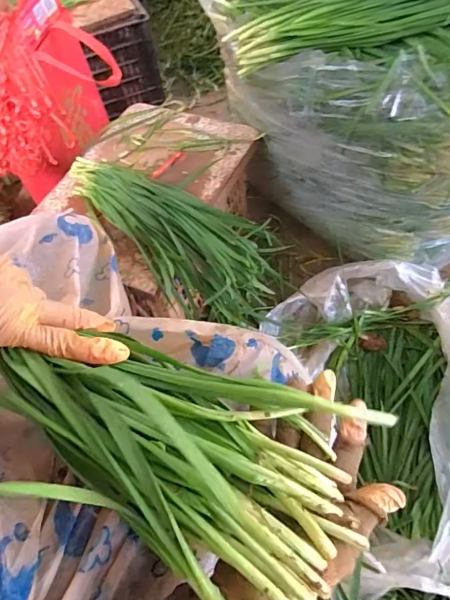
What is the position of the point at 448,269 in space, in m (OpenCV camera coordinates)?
(0.488, -0.067, 0.885)

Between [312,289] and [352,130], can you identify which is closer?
[352,130]

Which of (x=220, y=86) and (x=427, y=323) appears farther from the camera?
(x=220, y=86)

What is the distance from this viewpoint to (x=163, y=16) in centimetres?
153.2

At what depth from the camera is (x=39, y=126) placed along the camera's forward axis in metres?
0.71

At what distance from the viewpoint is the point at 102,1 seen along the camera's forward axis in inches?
42.04

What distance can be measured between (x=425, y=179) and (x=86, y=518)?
2.007 feet

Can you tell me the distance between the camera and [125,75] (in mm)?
1157

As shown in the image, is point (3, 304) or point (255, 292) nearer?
point (3, 304)

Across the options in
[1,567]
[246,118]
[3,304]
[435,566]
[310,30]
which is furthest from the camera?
[246,118]

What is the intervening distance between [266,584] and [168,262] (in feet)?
1.61

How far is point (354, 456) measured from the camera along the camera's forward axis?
32.6 cm

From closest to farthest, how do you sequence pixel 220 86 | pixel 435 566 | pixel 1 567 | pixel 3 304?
1. pixel 1 567
2. pixel 3 304
3. pixel 435 566
4. pixel 220 86

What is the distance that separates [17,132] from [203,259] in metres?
0.40

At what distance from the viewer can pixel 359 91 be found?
21.02 inches

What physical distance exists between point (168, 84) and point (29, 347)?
1.27 metres

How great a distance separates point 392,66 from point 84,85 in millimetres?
728

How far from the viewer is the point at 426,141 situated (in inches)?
21.41

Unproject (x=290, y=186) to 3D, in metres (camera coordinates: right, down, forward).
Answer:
(0.136, -0.237, 0.844)

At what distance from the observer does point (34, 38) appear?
788 mm

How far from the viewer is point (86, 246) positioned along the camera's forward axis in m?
0.51

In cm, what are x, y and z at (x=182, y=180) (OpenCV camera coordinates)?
(-7.9, -22.2, 75.3)

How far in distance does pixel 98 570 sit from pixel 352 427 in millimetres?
215
